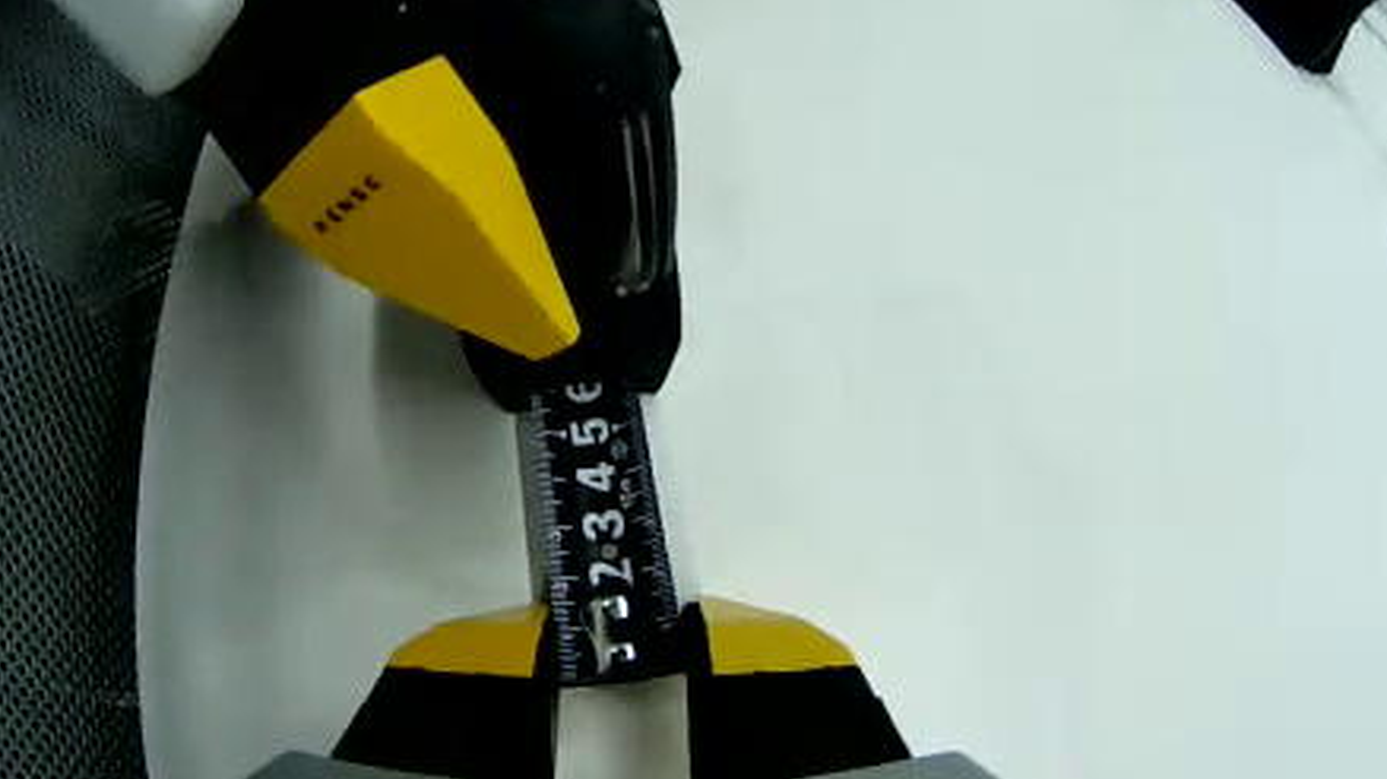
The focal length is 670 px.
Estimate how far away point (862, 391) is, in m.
0.148
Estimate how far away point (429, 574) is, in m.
0.130
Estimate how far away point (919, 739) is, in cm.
10.5
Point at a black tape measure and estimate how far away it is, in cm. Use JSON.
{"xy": [593, 508], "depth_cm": 12.4}
